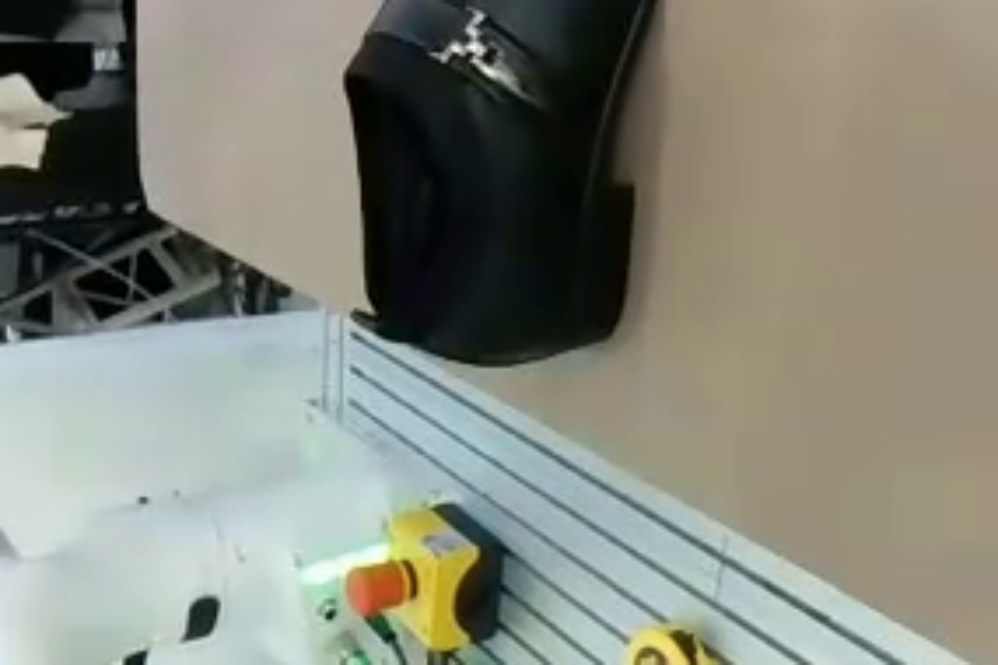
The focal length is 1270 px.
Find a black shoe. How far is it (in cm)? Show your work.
Position in the image: (488, 75)
Edge pixels: (379, 12), (640, 42)
Size in pixels = sqrt((640 - 379)^2 + (42 - 12)^2) = 263 px
True size: about 10.2 cm
Depth = focal length * true size / size in pixels = 1270 * 10.2 / 263 = 49.3 cm
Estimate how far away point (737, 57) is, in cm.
44.0
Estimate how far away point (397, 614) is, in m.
0.925
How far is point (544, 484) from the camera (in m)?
0.849
